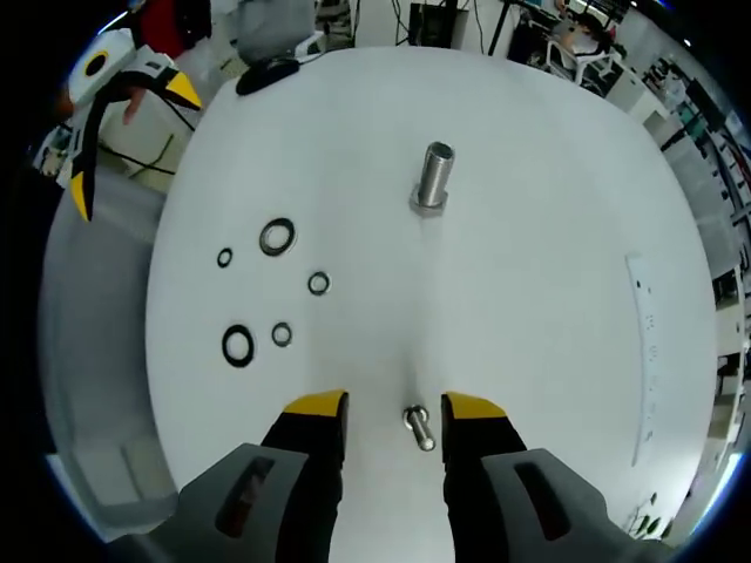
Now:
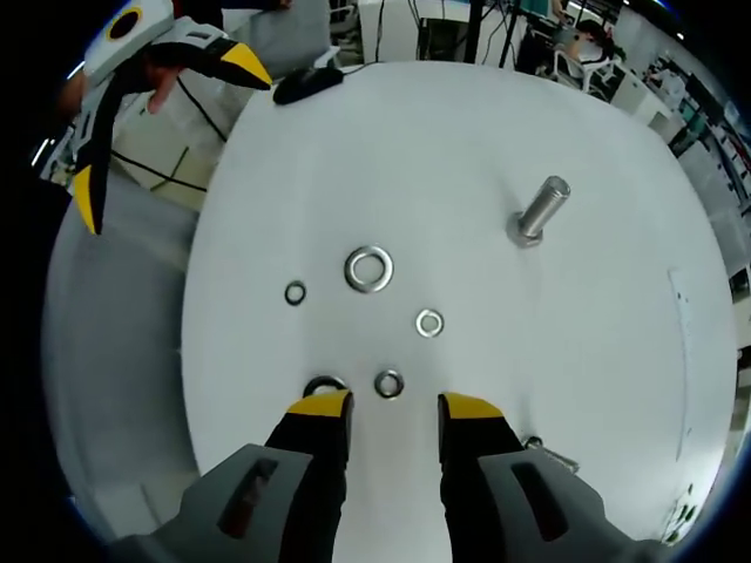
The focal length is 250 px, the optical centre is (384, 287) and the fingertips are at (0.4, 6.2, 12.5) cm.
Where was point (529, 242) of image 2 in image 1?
[428, 211]
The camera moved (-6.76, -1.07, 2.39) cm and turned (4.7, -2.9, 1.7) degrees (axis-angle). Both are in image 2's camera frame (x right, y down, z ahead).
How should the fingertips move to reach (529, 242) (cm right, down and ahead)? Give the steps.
Same point in image 1: (428, 211)
Lens distortion: too large to triangulate
Estimated depth: about 16.8 cm
Right of the camera: about 11.2 cm
Down from the camera: about -3.5 cm
Offset = (right, down, depth) - fingertips = (11.2, -3.5, 16.8) - (0.4, 6.2, 12.5) = (10.8, -9.7, 4.3) cm
Between the fingers? no
